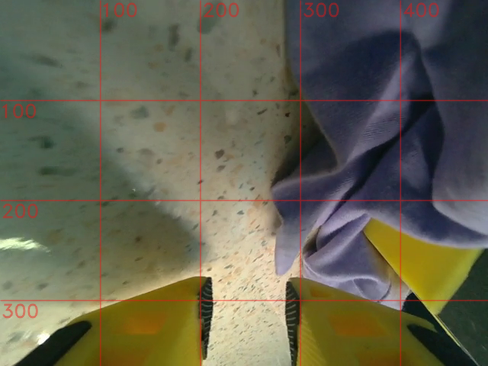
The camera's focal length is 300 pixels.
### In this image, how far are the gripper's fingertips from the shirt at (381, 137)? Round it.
Distance from the claw tips to the shirt at (381, 137) is estimated at 6cm.

